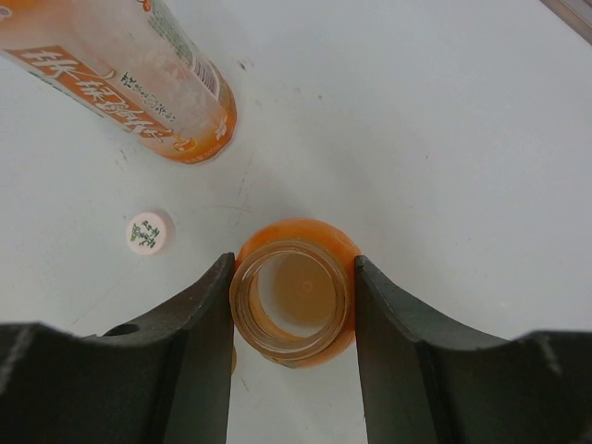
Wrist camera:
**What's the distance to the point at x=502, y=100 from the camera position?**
22.4 cm.

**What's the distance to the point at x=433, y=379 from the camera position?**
5.6 cm.

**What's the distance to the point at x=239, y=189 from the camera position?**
24.1 cm.

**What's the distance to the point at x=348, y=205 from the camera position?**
22.8 cm.

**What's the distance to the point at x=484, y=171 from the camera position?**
21.9 cm.

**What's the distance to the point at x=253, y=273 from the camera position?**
13.4 cm.

